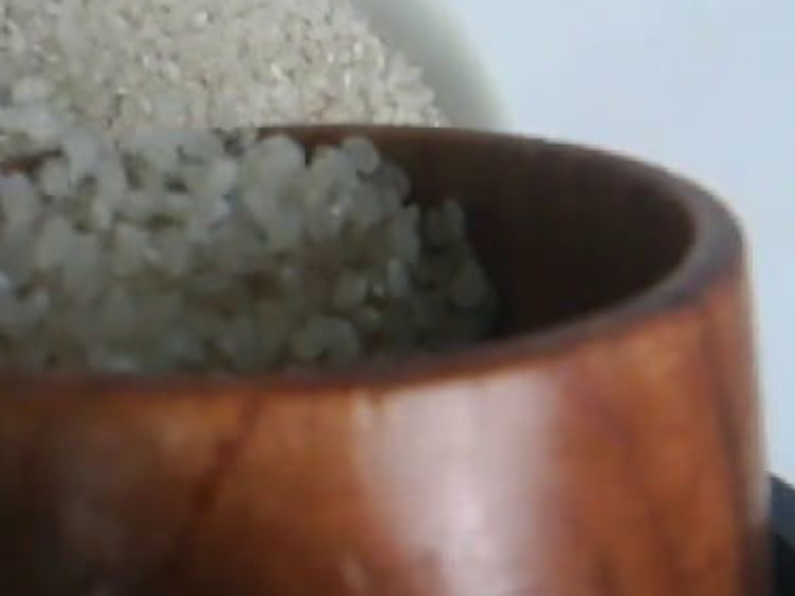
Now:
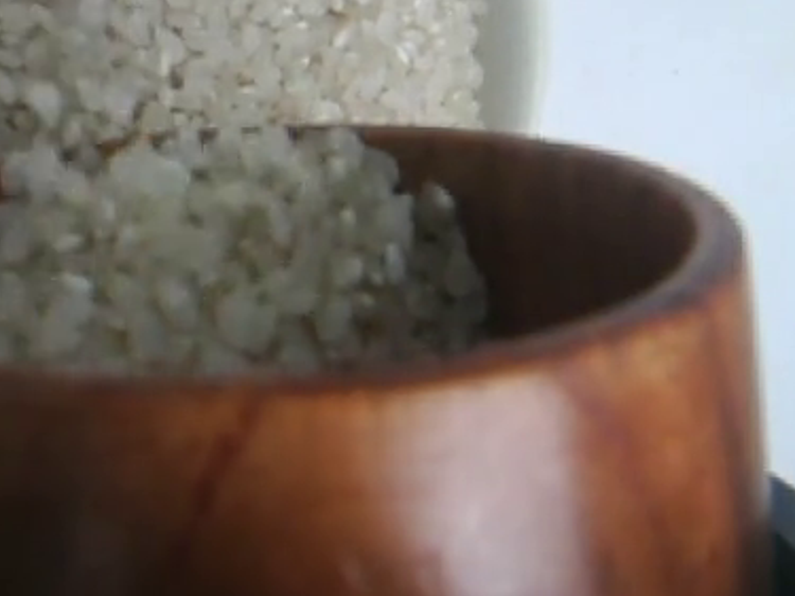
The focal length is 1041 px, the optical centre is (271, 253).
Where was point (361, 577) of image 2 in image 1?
moved
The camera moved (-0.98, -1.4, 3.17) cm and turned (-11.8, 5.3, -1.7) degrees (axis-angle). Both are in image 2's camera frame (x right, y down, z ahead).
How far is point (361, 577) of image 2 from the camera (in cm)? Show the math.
In image 1: it moved, so can't triangulate
Depth ≈ 6.0 cm
